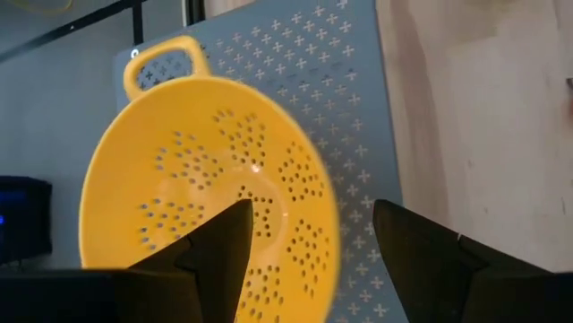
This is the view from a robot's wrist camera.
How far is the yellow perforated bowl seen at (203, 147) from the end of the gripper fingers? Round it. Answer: About 11cm
